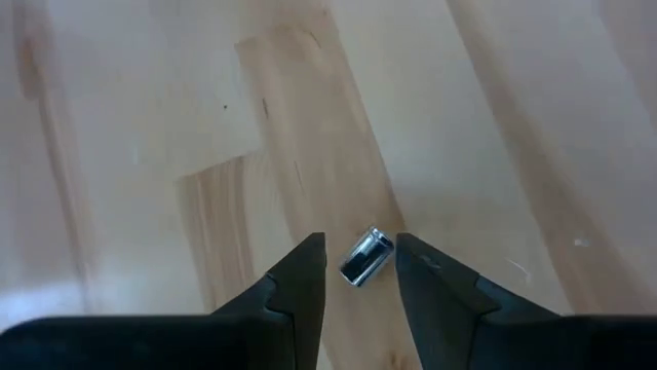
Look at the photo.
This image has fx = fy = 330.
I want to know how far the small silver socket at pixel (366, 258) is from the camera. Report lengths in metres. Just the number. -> 0.117
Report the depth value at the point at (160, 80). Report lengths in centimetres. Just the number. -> 14.9
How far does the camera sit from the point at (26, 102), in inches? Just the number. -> 6.3
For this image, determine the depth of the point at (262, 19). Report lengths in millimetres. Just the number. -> 142
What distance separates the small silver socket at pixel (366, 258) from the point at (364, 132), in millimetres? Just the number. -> 48
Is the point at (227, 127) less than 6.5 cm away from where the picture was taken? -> no
